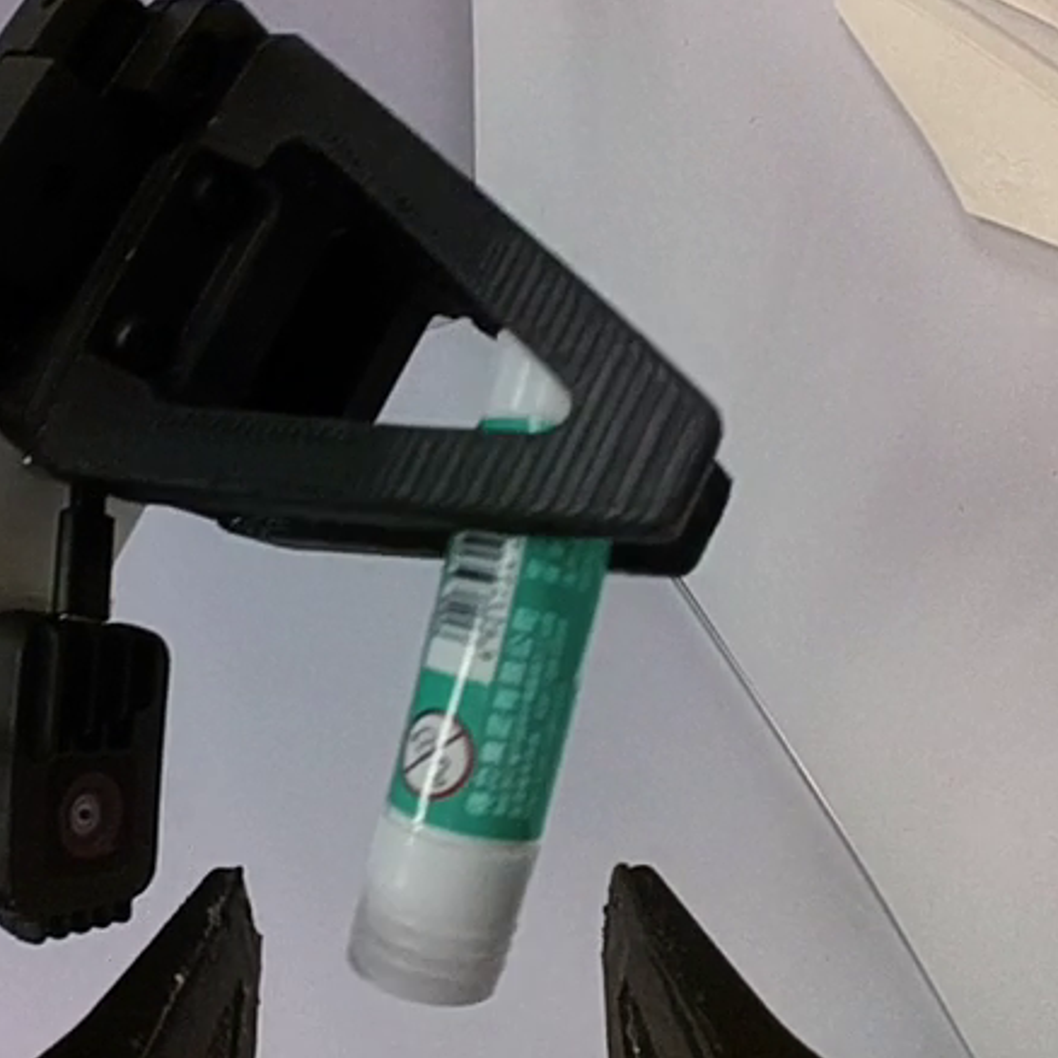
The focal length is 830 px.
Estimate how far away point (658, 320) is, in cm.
57.0
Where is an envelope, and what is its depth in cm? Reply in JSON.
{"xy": [1051, 49], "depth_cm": 21.3}
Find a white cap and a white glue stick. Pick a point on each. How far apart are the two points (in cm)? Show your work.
White cap: pixel (440, 907), depth ≈ 8.4 cm
White glue stick: pixel (455, 841), depth ≈ 8.5 cm
Difference in the image plane ≈ 0.8 cm
Depth difference = 8.5 - 8.4 = 0.1 cm
Total distance = sqrt(difference in the image plane^2 + depth difference^2) = sqrt(0.8^2 + 0.1^2) = 0.8 cm
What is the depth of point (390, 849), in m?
0.089
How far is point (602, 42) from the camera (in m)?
0.496
